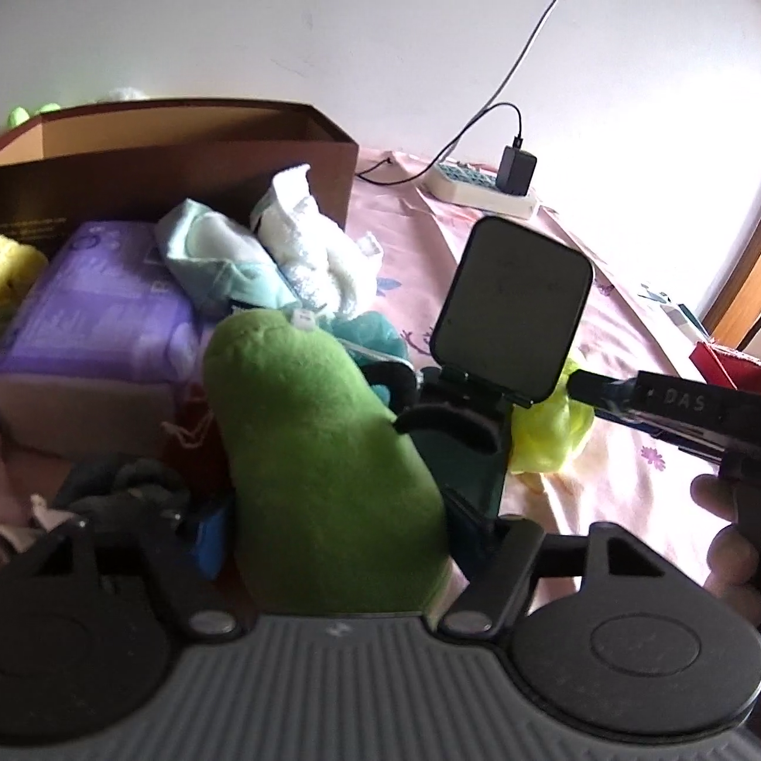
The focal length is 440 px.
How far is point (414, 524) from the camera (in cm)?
12.1
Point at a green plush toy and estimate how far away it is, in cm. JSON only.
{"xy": [323, 463], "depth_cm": 12.7}
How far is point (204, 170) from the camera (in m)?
0.252
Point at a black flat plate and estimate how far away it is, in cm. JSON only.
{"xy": [513, 311], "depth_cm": 20.5}
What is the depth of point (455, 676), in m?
0.048
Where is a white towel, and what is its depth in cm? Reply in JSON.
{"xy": [311, 252], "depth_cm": 26.3}
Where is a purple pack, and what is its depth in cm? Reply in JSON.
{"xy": [106, 305], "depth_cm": 18.8}
